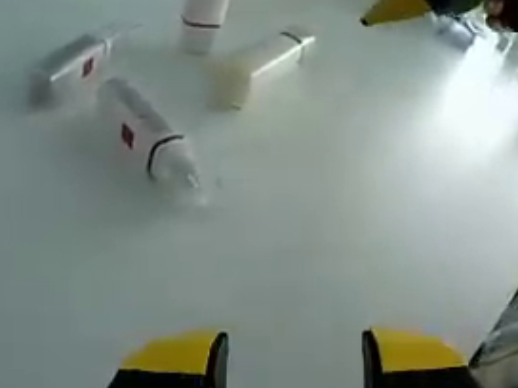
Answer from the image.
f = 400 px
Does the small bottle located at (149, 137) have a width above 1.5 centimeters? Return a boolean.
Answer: True
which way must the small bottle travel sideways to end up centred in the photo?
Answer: Right.
